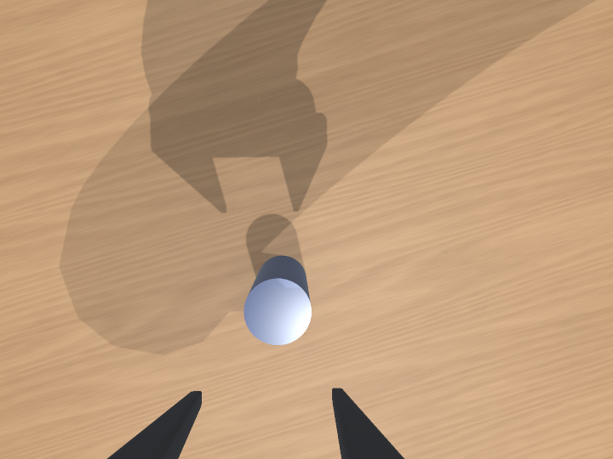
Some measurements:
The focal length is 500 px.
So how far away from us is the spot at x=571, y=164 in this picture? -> It's about 31.6 centimeters away.
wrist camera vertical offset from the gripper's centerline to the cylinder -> That's 1.2 centimeters up, gripper frame.
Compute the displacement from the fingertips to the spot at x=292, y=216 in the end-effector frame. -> About 0.5 centimeters to the right, 4.9 centimeters up and 16.9 centimeters forward.
